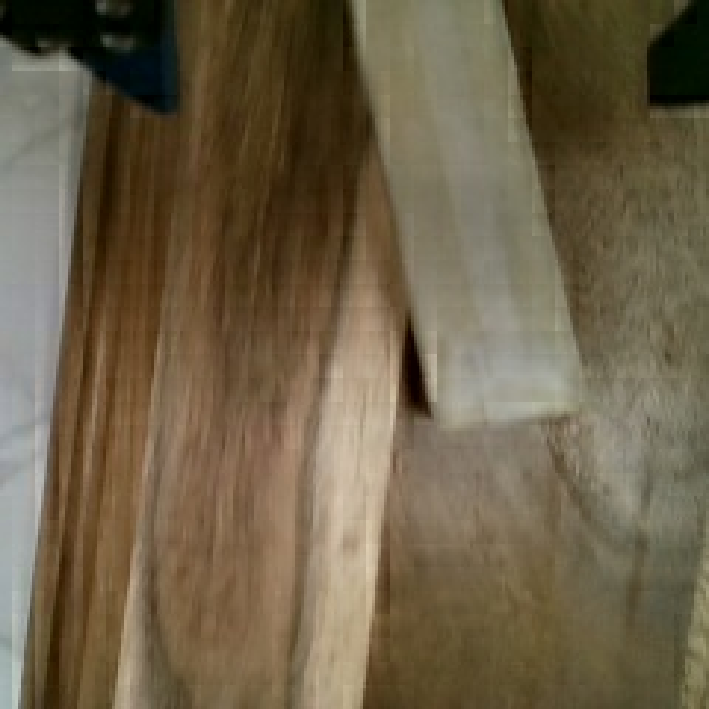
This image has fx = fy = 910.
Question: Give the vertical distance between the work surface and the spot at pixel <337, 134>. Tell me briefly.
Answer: The spot at pixel <337, 134> is 16mm above the work surface.

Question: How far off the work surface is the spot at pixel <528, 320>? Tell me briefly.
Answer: Relative to the work surface, the height of the spot at pixel <528, 320> is 37mm.

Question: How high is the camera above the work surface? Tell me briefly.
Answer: The lens's height over the work surface is 248mm.

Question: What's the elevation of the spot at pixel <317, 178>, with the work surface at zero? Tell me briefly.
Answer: Relative to the work surface, the height of the spot at pixel <317, 178> is 16mm.

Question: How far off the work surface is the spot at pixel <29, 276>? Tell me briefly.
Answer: Measured up from the work surface, the spot at pixel <29, 276> is at 0mm.

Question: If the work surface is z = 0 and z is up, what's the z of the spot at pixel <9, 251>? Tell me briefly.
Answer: Measured up from the work surface, the spot at pixel <9, 251> is at 0mm.

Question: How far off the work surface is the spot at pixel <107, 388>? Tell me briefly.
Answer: The spot at pixel <107, 388> is 16mm above the work surface.

